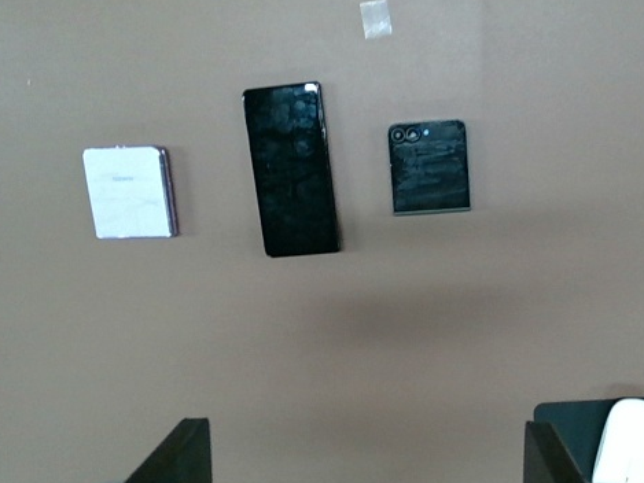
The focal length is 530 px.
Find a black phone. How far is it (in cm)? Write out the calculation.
Position in the image: (286, 113)
Edge pixels: (280, 85), (302, 254)
Size in pixels = √((302 - 280)² + (254 - 85)²) = 170 px
True size ≈ 15.5 cm
Depth = focal length · true size / size in pixels = 530 · 15.5 / 170 = 48.3 cm
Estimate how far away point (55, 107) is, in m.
0.485
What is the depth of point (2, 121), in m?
0.489
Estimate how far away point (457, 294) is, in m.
0.514
